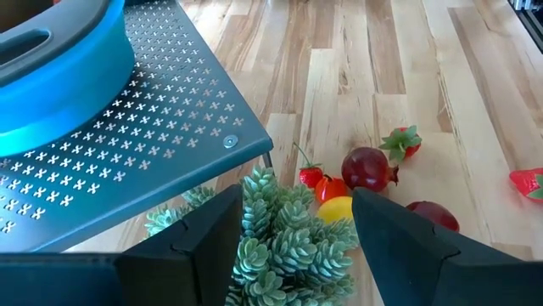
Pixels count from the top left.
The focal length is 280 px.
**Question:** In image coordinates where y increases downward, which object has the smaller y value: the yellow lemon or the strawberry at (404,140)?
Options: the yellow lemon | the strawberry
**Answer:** the strawberry

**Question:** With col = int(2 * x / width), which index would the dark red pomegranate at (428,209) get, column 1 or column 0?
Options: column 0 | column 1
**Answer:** column 1

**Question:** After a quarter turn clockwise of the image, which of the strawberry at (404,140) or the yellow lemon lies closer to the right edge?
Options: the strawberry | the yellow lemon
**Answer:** the strawberry

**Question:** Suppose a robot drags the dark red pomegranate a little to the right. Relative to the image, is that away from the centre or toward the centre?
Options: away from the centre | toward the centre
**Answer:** away from the centre

